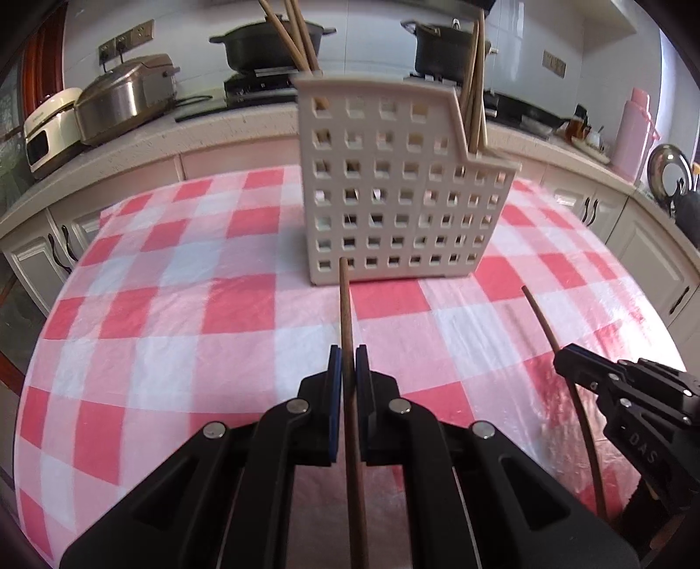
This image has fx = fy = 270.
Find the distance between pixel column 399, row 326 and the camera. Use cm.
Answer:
18.4 cm.
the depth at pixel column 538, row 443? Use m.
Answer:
0.119 m.
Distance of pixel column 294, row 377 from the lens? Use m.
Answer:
0.154 m.
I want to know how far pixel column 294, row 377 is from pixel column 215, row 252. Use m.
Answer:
0.150 m.
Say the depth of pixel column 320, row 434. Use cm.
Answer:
6.6 cm.
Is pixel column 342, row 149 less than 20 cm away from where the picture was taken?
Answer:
Yes.
